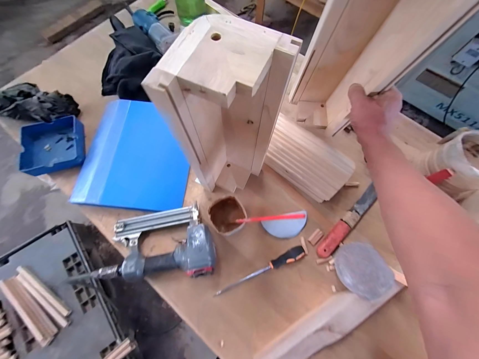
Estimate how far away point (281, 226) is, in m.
0.504
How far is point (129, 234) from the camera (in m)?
0.436
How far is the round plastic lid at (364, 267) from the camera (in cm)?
46.5
